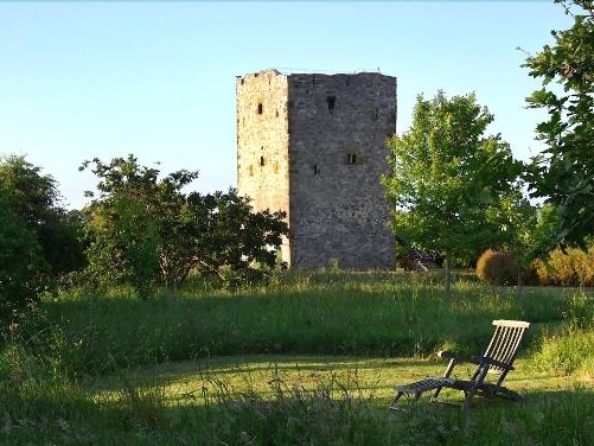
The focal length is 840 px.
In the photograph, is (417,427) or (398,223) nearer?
(417,427)

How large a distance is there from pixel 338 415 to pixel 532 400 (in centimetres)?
285

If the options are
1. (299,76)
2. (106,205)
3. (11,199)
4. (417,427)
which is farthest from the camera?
(299,76)

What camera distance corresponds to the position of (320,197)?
32885 millimetres

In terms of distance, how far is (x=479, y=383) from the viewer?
7417mm

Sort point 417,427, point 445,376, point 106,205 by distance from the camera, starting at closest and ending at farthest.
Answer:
point 417,427, point 445,376, point 106,205

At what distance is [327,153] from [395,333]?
2129cm

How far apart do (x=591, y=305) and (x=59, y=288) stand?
1076cm

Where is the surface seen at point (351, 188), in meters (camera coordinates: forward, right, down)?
(33.05, 2.14, -1.37)

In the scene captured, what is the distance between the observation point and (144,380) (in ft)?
25.1

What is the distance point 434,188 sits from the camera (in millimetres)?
24741

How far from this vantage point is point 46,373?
8025mm

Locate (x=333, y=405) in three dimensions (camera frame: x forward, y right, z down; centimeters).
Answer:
(582, 25, 126)

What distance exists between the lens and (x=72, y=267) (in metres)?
23.6

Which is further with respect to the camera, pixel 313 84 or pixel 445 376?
pixel 313 84

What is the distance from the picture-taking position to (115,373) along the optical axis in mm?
9061

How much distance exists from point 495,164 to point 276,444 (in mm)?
2284

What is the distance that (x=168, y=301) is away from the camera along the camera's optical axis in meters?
15.4

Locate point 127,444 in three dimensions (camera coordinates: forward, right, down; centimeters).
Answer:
(558, -112, 147)

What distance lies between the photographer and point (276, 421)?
5.74 m

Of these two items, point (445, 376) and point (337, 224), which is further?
point (337, 224)

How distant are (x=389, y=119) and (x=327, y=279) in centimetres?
1320

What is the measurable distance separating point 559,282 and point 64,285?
17167 mm
